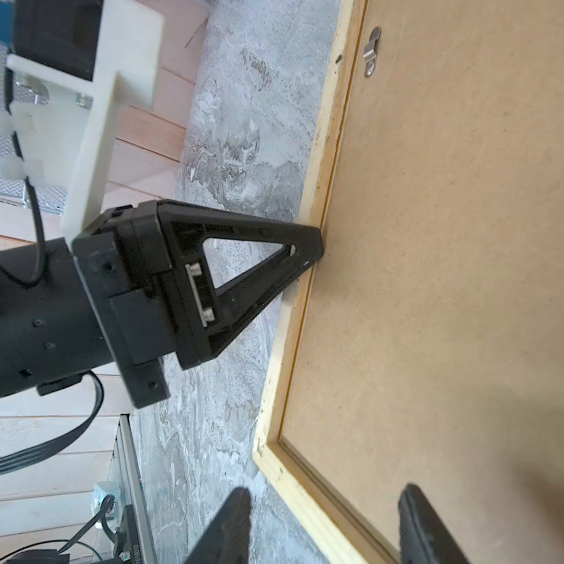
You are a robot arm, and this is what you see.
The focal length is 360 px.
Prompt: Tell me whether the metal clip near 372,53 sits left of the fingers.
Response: no

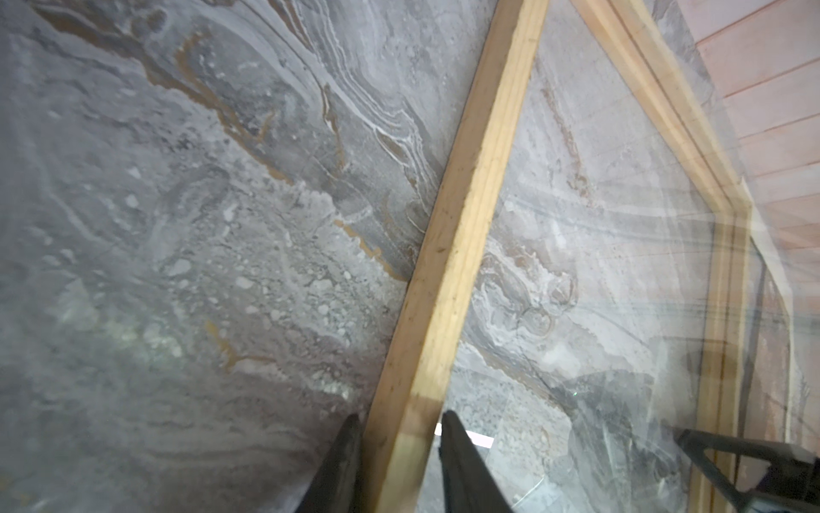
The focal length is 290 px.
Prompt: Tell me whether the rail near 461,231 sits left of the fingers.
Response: no

